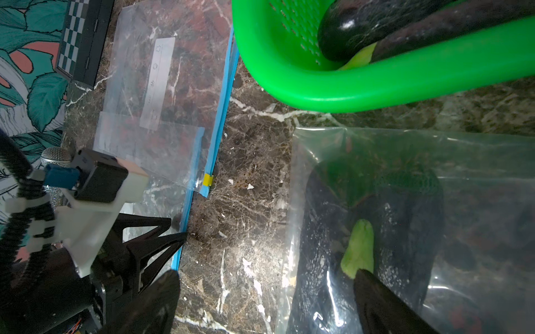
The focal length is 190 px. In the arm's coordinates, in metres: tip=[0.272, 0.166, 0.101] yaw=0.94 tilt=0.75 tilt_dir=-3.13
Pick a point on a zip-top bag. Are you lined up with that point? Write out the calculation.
Zip-top bag: at (477, 179)
Where the gripper would land if lowered vertically: (303, 249)
Offset right in the image ~ 0.111 m
Offset up in the image ~ 0.051 m
Image right, in the arm's axes = (cos(yaw), sin(yaw)) = (cos(0.94), sin(0.94)) = (0.590, 0.808)
Image up, in the arm's axes = (-sin(yaw), cos(yaw)) = (-0.808, 0.590)
Move = offset right * image right + offset up * image up = 0.111 * (0.590, 0.808) + 0.051 * (-0.808, 0.590) = (0.024, 0.120) m
Target = tip + move = (0.272, 0.166) + (0.024, 0.120) = (0.296, 0.286) m
Distance to move = sqrt(0.024**2 + 0.120**2) = 0.122 m
Lined up (within 0.02 m)? 0.122 >= 0.02, so no
